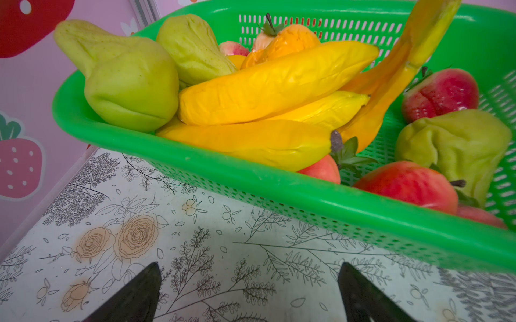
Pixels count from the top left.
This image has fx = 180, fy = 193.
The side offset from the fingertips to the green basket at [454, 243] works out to 7.2 cm right.
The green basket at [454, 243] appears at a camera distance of 6.3 cm.
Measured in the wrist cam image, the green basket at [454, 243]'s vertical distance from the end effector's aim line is 3.8 cm up.
